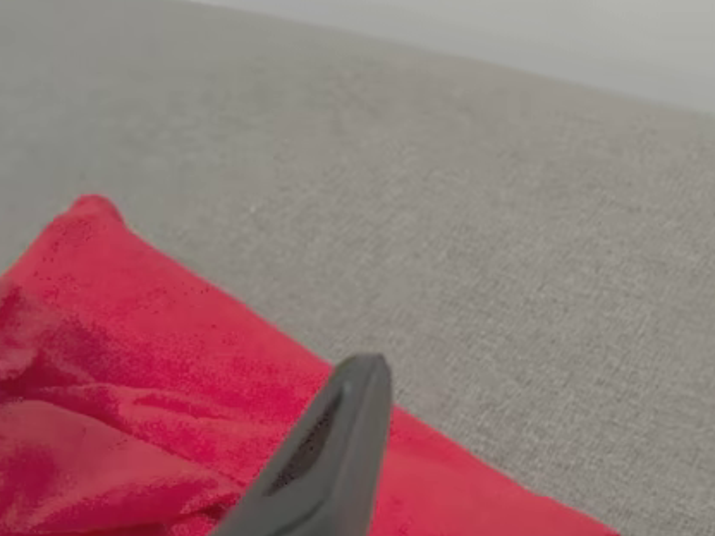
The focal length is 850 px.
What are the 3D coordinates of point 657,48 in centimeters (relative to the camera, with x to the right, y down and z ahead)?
(22.7, -17.0, 62.2)

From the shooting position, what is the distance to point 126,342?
0.926 feet

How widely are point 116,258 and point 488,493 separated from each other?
15.0 cm

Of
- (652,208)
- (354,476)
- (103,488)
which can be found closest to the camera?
(354,476)

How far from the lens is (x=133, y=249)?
307 mm

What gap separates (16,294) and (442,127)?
0.741 feet

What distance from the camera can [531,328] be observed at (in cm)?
29.8

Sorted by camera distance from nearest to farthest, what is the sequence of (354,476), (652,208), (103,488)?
1. (354,476)
2. (103,488)
3. (652,208)

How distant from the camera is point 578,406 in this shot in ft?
0.876

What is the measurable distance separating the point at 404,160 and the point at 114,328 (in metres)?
0.166

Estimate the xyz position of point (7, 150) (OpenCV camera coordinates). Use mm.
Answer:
(-170, -58, 470)

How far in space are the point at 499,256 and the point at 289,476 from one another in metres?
0.251

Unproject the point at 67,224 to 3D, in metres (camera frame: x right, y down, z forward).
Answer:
(-0.093, -0.014, 0.307)

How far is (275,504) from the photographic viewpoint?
0.279 ft

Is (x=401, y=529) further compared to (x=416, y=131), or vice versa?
(x=416, y=131)

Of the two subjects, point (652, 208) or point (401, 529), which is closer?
point (401, 529)

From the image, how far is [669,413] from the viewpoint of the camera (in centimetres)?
25.7

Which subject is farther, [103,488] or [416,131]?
[416,131]

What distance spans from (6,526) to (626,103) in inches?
13.91

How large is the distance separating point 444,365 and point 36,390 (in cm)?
12.2

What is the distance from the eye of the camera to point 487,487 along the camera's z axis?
9.13 inches

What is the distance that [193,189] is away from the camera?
1.341ft

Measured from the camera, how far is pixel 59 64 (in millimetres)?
556
